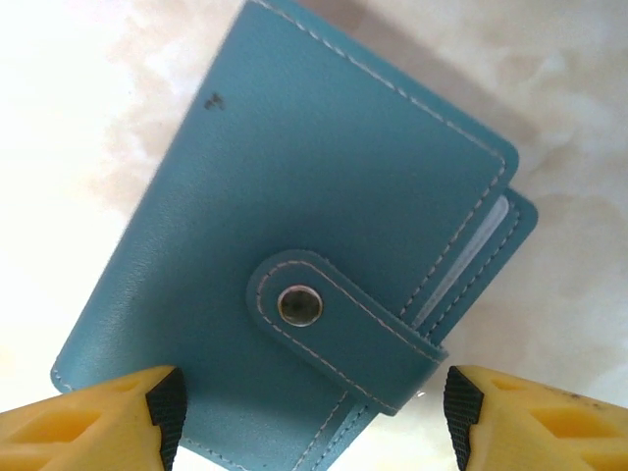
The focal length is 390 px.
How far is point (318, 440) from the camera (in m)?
0.094
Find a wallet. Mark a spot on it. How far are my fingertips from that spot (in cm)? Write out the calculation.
Where the fingertips would meet: at (316, 385), depth ≈ 9.3 cm
Wallet: at (293, 197), depth ≈ 8.0 cm
Ahead = object depth − fingertip depth = 8.0 − 9.3 = -1.3 cm
Right of the fingertips ≈ -0.5 cm
Down from the fingertips ≈ -4.4 cm
Distance = √(ahead² + right² + down²) = √((-1.3)² + (-0.5)² + (-4.4)²) = 4.6 cm
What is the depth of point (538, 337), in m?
0.101
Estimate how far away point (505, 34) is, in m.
0.089
